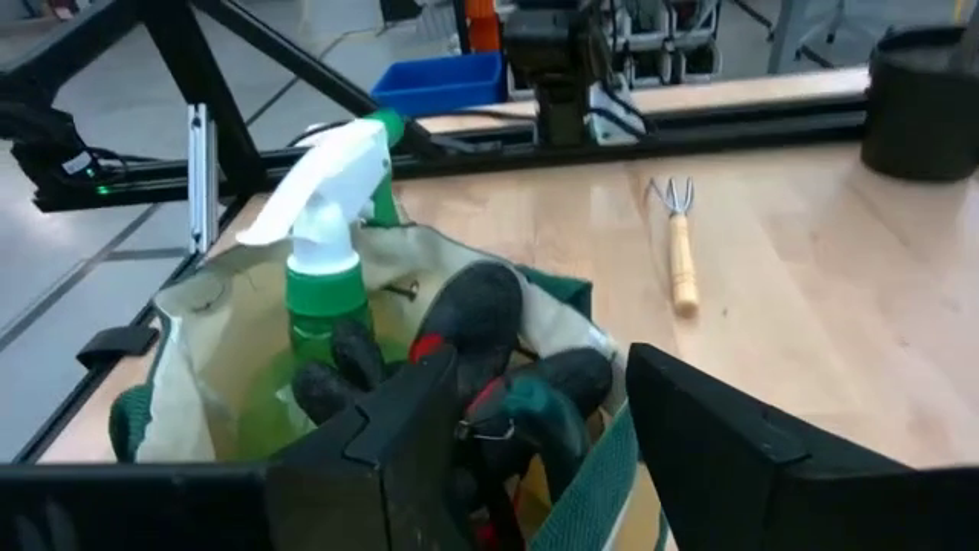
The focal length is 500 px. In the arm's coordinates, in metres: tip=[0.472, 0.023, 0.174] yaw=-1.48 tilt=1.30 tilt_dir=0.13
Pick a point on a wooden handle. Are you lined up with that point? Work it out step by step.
Wooden handle: pixel (681, 257)
Going straight down, the gripper lands at: (551, 444)
Gap right in the image ≈ 0.111 m
Gap up in the image ≈ 0.235 m
Image right, in the arm's axes = (cos(yaw), sin(yaw)) = (cos(-1.48), sin(-1.48)) = (0.091, -0.996)
Image up, in the arm's axes = (-sin(yaw), cos(yaw)) = (0.996, 0.091)
Move = gap right · image right + gap up · image up = 0.111 · (0.091, -0.996) + 0.235 · (0.996, 0.091) = (0.244, -0.089) m
New position = tip + move = (0.472, 0.023) + (0.244, -0.089) = (0.716, -0.066) m
Length of the move = √(0.244² + (-0.089)²) = 0.260 m
Lined up (within 0.02 m)? 0.260 ≥ 0.02, so no
